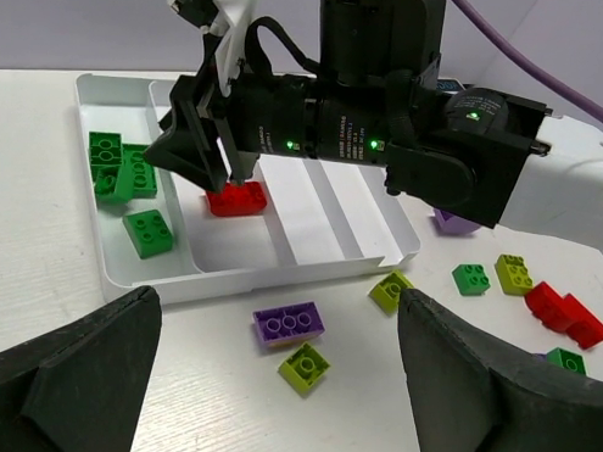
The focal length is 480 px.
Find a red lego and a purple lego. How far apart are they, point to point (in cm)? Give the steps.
Red lego: at (239, 200), depth ≈ 50.6 cm
Purple lego: at (291, 324), depth ≈ 44.8 cm
Gap in the image plane ≈ 13.4 cm
Depth gap = 50.6 - 44.8 = 5.8 cm
Straight-line distance = √(gap in the image plane² + depth gap²) = √(13.4² + 5.8²) = 14.6 cm
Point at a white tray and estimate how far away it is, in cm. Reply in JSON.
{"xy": [331, 224], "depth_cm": 55.7}
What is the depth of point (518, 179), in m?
0.271
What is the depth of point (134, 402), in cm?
12.7
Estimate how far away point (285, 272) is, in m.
0.465
